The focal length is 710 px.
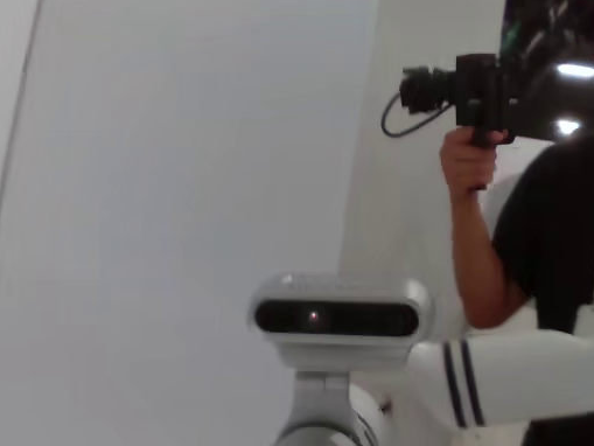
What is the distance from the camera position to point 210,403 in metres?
0.787

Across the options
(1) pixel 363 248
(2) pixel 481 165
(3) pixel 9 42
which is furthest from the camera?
(1) pixel 363 248

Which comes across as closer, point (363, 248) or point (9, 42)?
point (9, 42)

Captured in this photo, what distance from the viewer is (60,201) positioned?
796mm

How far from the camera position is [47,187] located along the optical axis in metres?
0.797

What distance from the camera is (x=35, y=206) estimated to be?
31.25 inches

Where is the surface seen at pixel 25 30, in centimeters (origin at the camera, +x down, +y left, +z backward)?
(-21.2, 29.9, -79.6)

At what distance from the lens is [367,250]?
1711 mm

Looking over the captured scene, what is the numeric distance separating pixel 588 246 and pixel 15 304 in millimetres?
704

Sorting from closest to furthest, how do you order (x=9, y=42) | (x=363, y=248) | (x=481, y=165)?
1. (x=9, y=42)
2. (x=481, y=165)
3. (x=363, y=248)

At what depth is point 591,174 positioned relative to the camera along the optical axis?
955 millimetres

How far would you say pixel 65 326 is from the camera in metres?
0.784

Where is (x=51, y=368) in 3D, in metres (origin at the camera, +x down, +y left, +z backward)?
(0.155, 0.261, -0.779)

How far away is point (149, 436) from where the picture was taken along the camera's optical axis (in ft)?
2.555

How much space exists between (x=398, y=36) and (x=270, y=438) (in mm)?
1243

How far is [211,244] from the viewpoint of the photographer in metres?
0.804

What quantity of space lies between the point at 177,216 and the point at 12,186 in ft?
0.594

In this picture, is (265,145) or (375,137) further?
(375,137)

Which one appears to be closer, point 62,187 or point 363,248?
point 62,187

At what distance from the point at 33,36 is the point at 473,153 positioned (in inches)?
20.99

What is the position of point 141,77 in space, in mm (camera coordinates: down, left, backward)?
(-166, 177, -817)

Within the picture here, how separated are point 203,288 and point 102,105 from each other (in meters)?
0.237

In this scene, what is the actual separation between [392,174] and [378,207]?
0.293 feet
